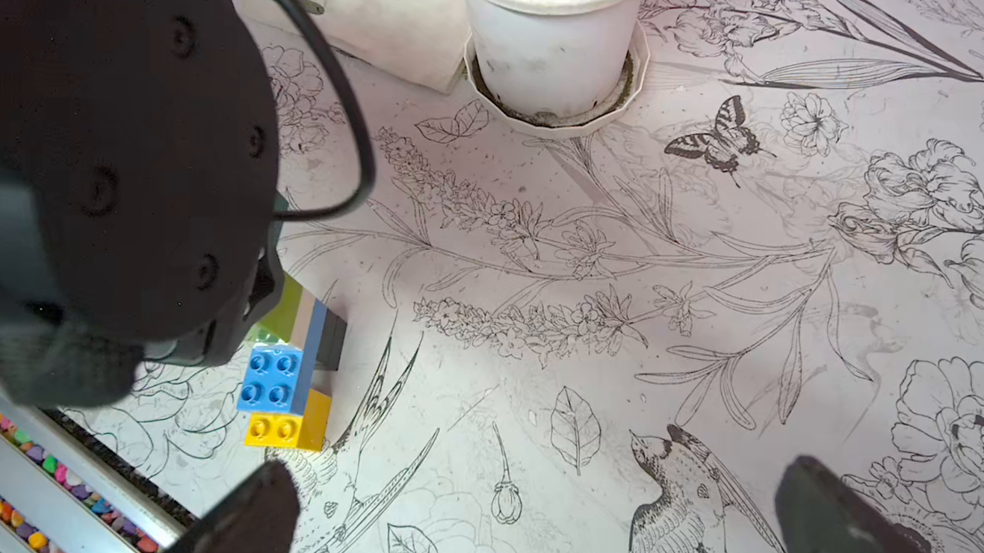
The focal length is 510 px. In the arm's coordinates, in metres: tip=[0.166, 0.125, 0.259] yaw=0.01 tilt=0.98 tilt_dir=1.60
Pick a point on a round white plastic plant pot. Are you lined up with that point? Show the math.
Round white plastic plant pot: pixel (550, 35)
Spot straight below the gripper: (551, 504)
Gap right in the picture: about 0.003 m
Gap up in the picture: about 0.263 m
Picture right, in the arm's axes = (cos(yaw), sin(yaw)) = (cos(0.01), sin(0.01)) = (1.000, 0.010)
Picture up, in the arm's axes = (-sin(yaw), cos(yaw)) = (-0.010, 1.000)
Move = gap right * picture right + gap up * picture up = 0.003 * (1.000, 0.010) + 0.263 * (-0.010, 1.000) = (0.000, 0.263) m
Goal = tip + move = (0.166, 0.125) + (0.000, 0.263) = (0.166, 0.388) m
Distance to move = sqrt(0.000^2 + 0.263^2) = 0.263 m
Lined up (within 0.02 m)? 0.263 >= 0.02, so no
